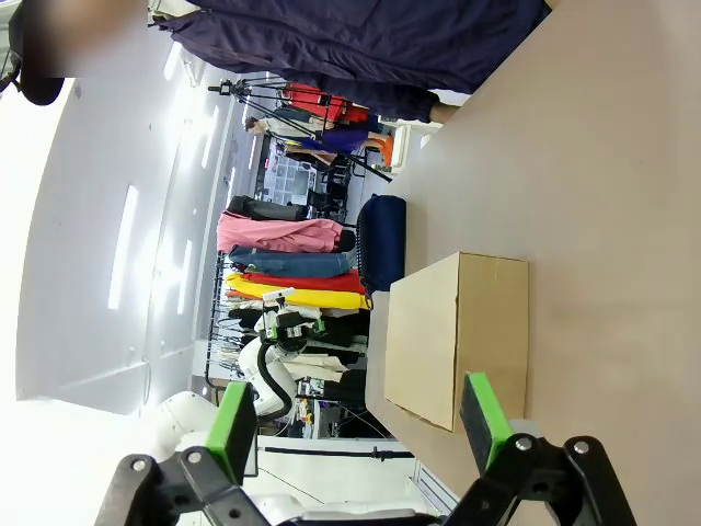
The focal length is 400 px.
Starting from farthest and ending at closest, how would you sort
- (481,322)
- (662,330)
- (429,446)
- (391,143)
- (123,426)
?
(391,143)
(123,426)
(429,446)
(481,322)
(662,330)

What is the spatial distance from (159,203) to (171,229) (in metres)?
0.616

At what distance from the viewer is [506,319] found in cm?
38.4

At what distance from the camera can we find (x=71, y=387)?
229.3 centimetres

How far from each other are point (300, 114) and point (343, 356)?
10.635 ft

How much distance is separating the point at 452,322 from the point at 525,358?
0.307ft

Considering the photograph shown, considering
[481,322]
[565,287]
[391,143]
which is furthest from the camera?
[391,143]

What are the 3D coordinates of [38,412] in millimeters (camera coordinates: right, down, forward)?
(-1686, 765, 1565)

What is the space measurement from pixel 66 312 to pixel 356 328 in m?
2.017

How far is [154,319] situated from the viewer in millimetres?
4240

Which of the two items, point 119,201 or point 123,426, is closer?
point 123,426

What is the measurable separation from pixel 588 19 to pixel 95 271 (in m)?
3.302

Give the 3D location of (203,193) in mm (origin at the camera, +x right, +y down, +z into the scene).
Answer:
(-2131, -1120, 5387)

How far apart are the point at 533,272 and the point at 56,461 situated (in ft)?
7.020

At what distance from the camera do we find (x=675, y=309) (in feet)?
0.680

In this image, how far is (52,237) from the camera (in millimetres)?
1992

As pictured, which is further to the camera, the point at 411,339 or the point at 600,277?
the point at 411,339

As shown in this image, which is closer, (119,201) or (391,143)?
(119,201)

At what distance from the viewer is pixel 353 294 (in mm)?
2022

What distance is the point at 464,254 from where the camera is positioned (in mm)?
383

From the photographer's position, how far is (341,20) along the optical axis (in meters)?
0.472

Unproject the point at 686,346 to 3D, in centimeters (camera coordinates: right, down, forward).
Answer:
(22.5, 5.1, 19.3)

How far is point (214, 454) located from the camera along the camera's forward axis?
97 mm
